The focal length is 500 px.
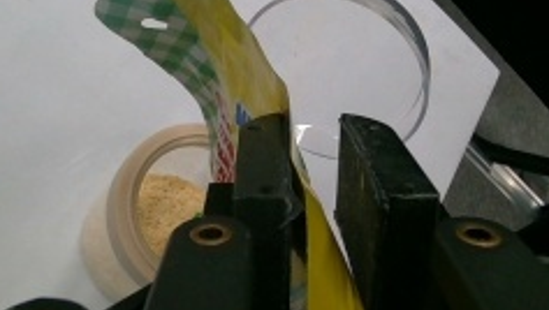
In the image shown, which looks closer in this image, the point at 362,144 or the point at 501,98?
the point at 362,144

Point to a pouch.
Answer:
(232, 52)

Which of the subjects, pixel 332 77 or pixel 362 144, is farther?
pixel 332 77

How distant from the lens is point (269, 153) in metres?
0.095

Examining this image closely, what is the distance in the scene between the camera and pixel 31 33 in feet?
0.981

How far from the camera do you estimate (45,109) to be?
0.950 feet

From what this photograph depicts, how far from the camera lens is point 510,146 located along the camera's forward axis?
4.753 ft

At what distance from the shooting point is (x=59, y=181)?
281 millimetres

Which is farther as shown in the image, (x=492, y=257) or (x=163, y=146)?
(x=163, y=146)

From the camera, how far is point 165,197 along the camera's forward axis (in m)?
0.279

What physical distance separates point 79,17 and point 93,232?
0.139m

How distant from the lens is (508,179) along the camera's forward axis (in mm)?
1421

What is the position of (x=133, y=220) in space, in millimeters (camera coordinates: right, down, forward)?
(-57, 27, 202)

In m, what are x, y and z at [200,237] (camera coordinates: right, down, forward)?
(-0.011, 0.012, 0.075)

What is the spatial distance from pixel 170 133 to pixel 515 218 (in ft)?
4.522

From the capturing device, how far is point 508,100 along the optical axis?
1501 mm
